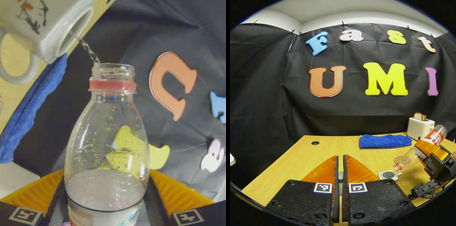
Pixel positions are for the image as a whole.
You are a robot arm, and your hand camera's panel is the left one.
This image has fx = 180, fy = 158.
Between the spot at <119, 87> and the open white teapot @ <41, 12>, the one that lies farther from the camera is the spot at <119, 87>.
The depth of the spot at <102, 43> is 28.0 in.
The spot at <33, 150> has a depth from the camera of 23.9 in.
